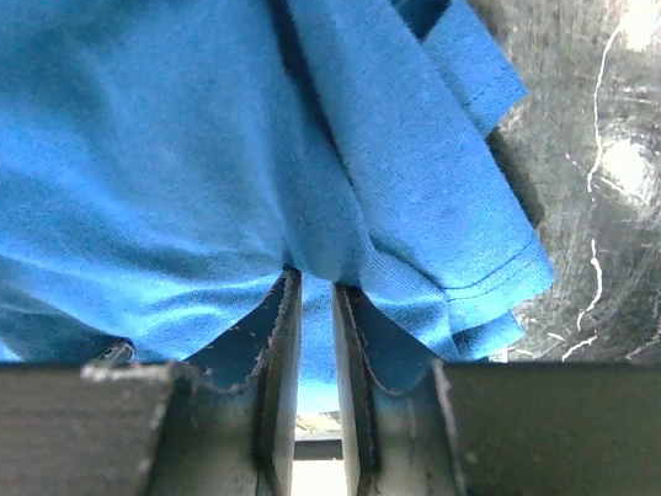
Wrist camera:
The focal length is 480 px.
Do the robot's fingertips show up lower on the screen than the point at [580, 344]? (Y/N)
N
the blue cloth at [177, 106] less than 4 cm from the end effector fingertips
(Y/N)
N
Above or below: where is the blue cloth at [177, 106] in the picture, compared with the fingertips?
above
